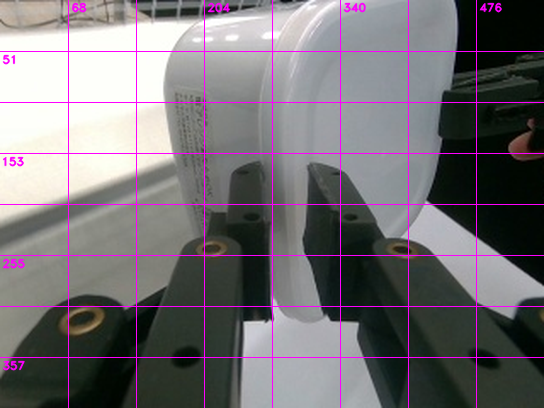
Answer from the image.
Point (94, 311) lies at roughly 6.0 cm from the camera.
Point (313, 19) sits 10.9 cm from the camera.
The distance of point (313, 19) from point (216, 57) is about 5.1 cm.
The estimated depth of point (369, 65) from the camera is 14.6 cm.
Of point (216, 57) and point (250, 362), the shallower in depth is point (216, 57).
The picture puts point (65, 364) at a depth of 5.0 cm.
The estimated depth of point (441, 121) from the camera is 18.8 cm.
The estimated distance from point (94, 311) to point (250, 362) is 31.0 cm.
